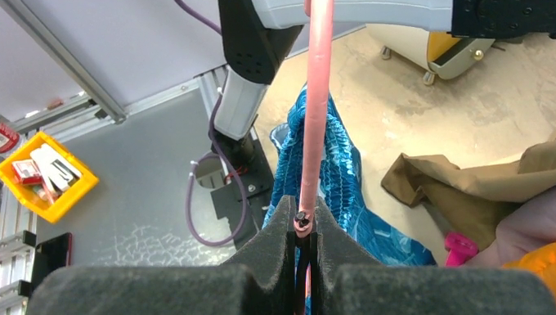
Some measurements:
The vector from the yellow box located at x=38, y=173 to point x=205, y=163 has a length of 34.4 cm.
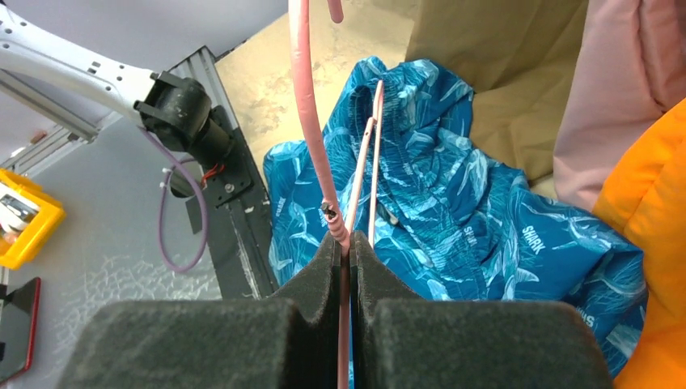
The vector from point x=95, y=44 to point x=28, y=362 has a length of 55.1 cm.
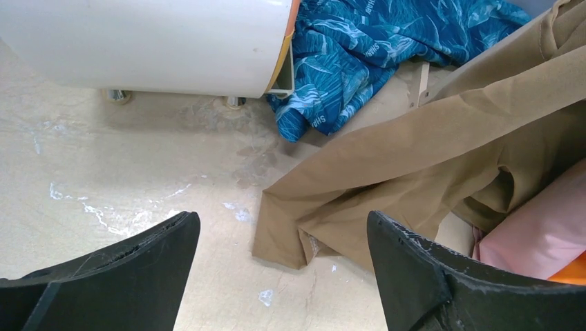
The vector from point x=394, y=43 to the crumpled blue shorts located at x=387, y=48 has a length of 1.4 cm.
